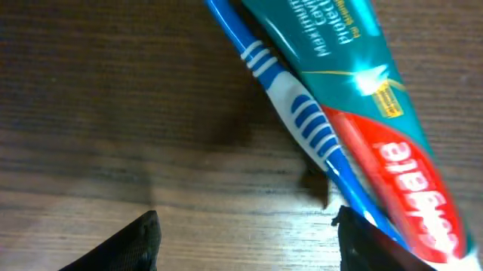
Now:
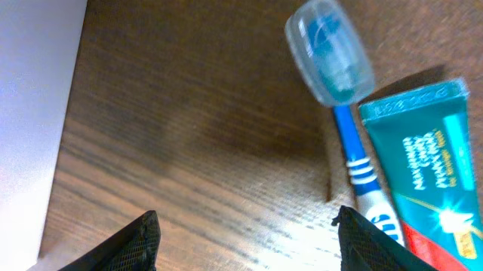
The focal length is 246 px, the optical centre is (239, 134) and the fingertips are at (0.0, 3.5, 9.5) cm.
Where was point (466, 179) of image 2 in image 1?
[368, 23]
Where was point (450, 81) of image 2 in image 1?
out of view
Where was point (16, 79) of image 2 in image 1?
out of view
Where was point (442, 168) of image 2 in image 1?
[340, 19]
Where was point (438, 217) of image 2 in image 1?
[351, 81]
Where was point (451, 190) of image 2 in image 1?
[357, 44]
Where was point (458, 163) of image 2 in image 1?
[355, 6]
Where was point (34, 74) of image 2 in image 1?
out of view
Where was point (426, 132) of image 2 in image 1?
out of view
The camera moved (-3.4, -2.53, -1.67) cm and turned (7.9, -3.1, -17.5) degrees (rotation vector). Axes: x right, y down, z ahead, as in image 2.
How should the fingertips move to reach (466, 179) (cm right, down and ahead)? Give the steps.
Same point in image 1: (368, 23)
Lens distortion: small
Without the rotation = (368, 23) rotated by (-7.9, 3.1, 17.5) degrees = (402, 103)
Parallax in y = 103 − 179 = -76 px
Pixels from centre = 103 − 134 = -31 px
Depth = (focal length × move down − pixels from centre × move ahead) ÷ parallax = (246 × (-2.53) − (-31) × (-1.67)) ÷ (-76) = (-622.38 − 51.77) ÷ (-76) = -674.15 ÷ (-76) = 8.9 cm
Right of the camera = (x − centre x) × depth ÷ focal length = (466 − 239) × 8.9 ÷ 246 = 8.2 cm
Down from the camera = (y − centre y) × depth ÷ focal length = (179 − 134) × 8.9 ÷ 246 = 1.6 cm
Offset = (right, down, depth) − fingertips = (8.2, 1.6, 8.9) − (0.0, 3.5, 9.5) = (8.2, -1.9, -0.6) cm
Would the fingertips close on that exact spot? no
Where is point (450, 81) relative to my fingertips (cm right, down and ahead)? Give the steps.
Same point in image 1: out of view, so can't triangulate
Estimated depth ≈ 8.9 cm
Right of the camera = (x − centre x) × depth ÷ focal length = (450 − 239) × 8.9 ÷ 246 = 7.6 cm
Down from the camera = (y − centre y) × depth ÷ focal length = (81 − 134) × 8.9 ÷ 246 = -1.9 cm
Offset = (right, down, depth) − fingertips = (7.6, -1.9, 8.9) − (0.0, 3.5, 9.5) = (7.6, -5.4, -0.6) cm
Would the fingertips close on that exact spot? no
